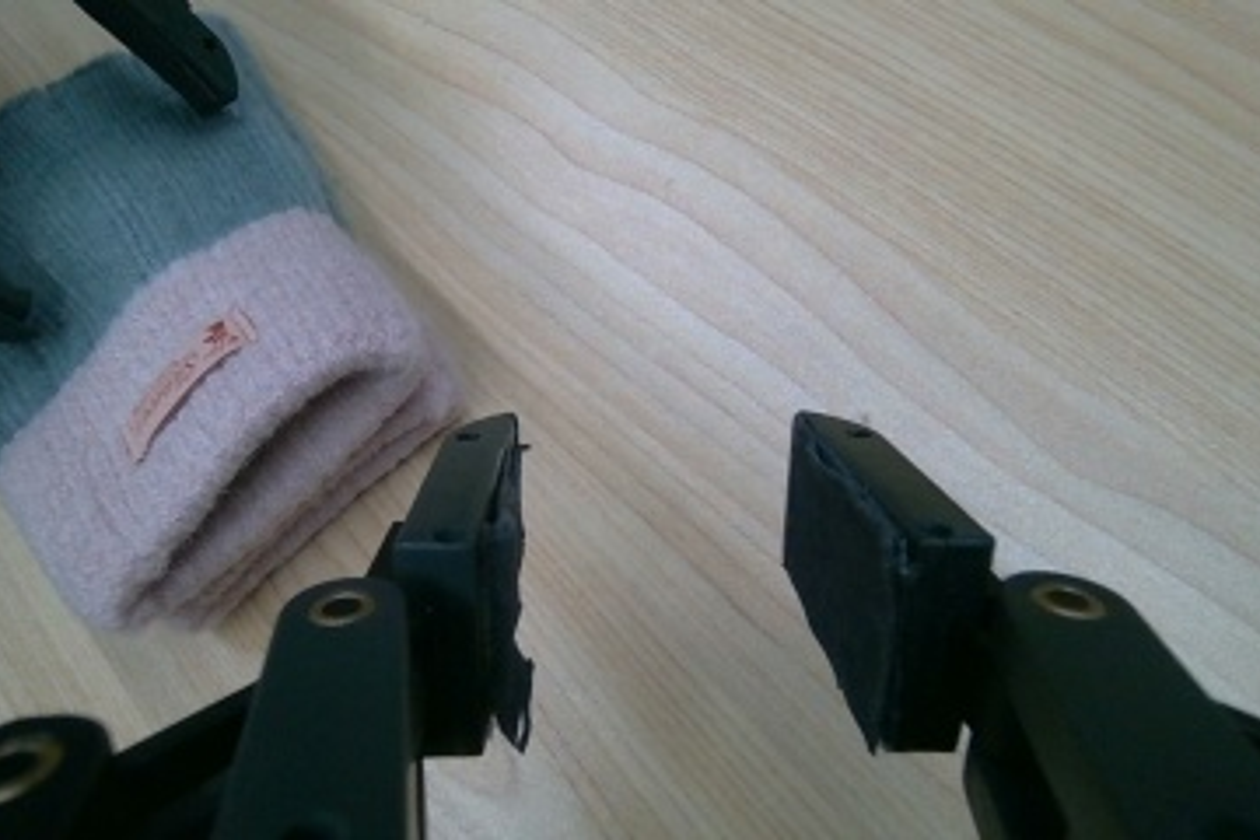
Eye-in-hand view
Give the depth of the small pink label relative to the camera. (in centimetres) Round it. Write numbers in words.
fourteen centimetres
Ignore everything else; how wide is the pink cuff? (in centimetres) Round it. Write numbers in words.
eight centimetres
